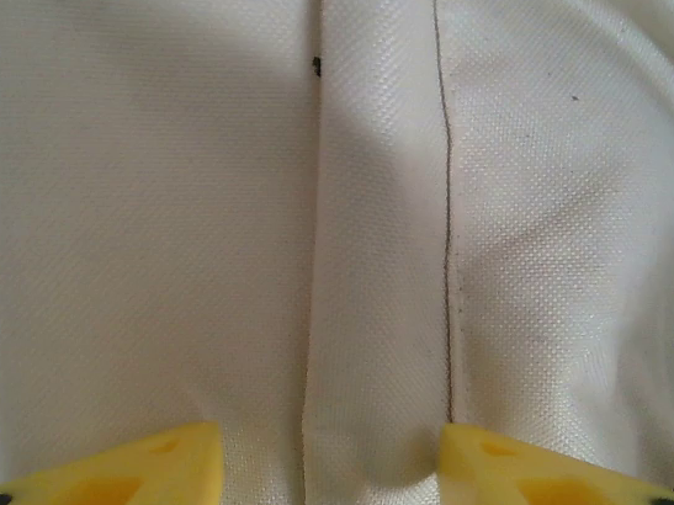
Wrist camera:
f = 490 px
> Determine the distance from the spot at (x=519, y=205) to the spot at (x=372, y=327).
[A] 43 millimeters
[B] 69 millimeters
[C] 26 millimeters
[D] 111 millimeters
A
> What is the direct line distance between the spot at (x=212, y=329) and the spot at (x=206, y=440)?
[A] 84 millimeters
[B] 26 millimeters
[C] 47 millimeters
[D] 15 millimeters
B
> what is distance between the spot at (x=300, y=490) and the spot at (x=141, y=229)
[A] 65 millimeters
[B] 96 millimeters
A
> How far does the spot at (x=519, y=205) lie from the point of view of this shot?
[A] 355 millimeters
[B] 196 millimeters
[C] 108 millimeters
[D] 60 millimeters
C
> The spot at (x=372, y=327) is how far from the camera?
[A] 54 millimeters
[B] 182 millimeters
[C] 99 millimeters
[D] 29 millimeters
C
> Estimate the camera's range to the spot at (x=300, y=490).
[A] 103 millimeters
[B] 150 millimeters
A
